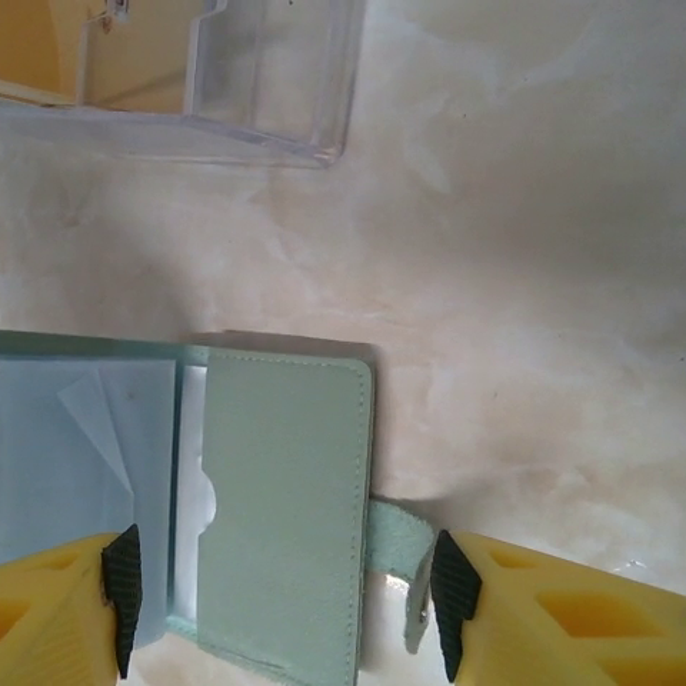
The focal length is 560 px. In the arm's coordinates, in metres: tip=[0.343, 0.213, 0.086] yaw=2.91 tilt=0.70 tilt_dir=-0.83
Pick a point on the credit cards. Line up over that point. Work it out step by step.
Credit cards: pixel (55, 56)
Where the gripper would land: (438, 459)
Error right in the image ≈ -0.082 m
Error up in the image ≈ 0.106 m
Image right, in the arm's axes = (cos(yaw), sin(yaw)) = (cos(2.91), sin(2.91)) = (-0.973, 0.230)
Image up, in the arm's axes = (-sin(yaw), cos(yaw)) = (-0.230, -0.973)
Move = error right * image right + error up * image up = -0.082 * (-0.973, 0.230) + 0.106 * (-0.230, -0.973) = (0.055, -0.122) m
Goal = tip + move = (0.343, 0.213) + (0.055, -0.122) = (0.398, 0.091) m
Length of the move = sqrt(0.055^2 + (-0.122)^2) = 0.134 m
Lined up already (within 0.02 m)? 0.134 >= 0.02, so no
